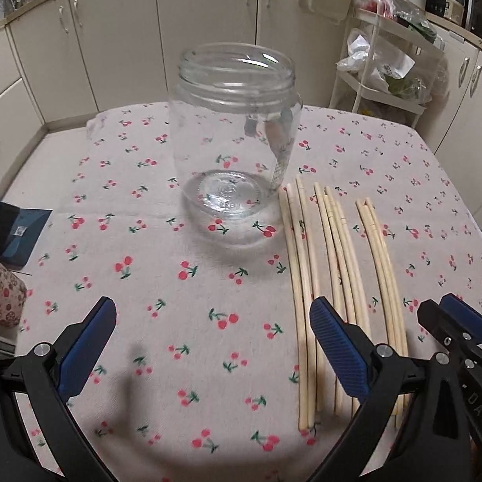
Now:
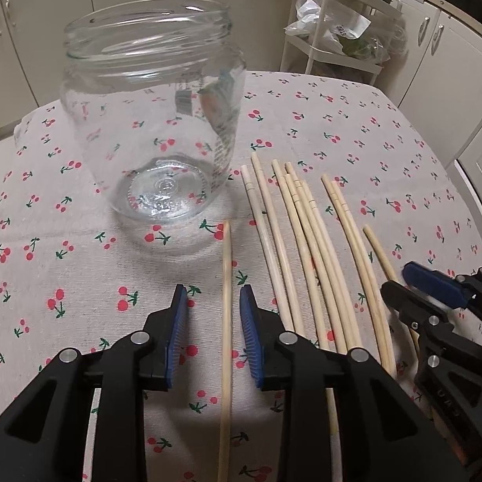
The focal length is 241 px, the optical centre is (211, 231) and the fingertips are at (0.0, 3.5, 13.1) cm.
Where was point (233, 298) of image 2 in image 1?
[272, 282]
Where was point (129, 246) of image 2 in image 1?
[195, 232]
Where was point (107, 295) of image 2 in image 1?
[170, 265]
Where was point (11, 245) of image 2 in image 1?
[86, 216]
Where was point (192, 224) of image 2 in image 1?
[247, 223]
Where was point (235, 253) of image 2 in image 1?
[278, 249]
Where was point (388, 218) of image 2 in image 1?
[406, 242]
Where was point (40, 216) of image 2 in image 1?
[116, 197]
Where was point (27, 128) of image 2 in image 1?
[103, 124]
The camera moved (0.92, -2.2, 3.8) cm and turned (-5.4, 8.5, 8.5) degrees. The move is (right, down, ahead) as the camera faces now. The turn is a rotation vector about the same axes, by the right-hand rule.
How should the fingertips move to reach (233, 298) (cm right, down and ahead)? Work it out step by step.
In image 1: (272, 282)
Lens distortion: small
Corrected for the turn = (272, 282) rotated by (5.4, -8.5, -8.5) degrees = (239, 251)
Disparity in y = 251 - 298 = -47 px
Pixels from centre = 251 - 231 = 20 px
Depth = (focal length * move down - pixels from centre * move ahead) / disparity = (241 * (-2.2) - 20 * 3.8) / (-47) = (-530.2 - 76) / (-47) = -606.2 / (-47) = 12.9 cm
Right of the camera = (x - centre x) * depth / focal length = (233 - 211) * 12.9 / 241 = 1.2 cm
Down from the camera = (y - centre y) * depth / focal length = (298 - 231) * 12.9 / 241 = 3.6 cm
From the fingertips = (right, down, depth) - fingertips = (1.2, 3.6, 12.9) - (0.0, 3.5, 13.1) = (1.2, 0.1, -0.2) cm
If I closed now, would that point be between the fingertips? yes
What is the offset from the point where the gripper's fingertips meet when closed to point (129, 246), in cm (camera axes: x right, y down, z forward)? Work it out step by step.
In image 1: (195, 232)
Lens distortion: small
Corrected for the turn = (195, 232) rotated by (5.4, -8.5, -8.5) degrees = (157, 214)
Disparity in y = 214 - 246 = -32 px
Pixels from centre = 214 - 231 = -17 px
Depth = (focal length * move down - pixels from centre * move ahead) / disparity = (241 * (-2.2) - (-17) * 3.8) / (-32) = (-530.2 - (-64.6)) / (-32) = -465.6 / (-32) = 14.6 cm
Right of the camera: about -5.1 cm
Down from the camera: about 0.9 cm
From the fingertips = (right, down, depth) - fingertips = (-5.1, 0.9, 14.6) - (0.0, 3.5, 13.1) = (-5.1, -2.6, 1.5) cm
If I closed now, would that point be between the fingertips? no
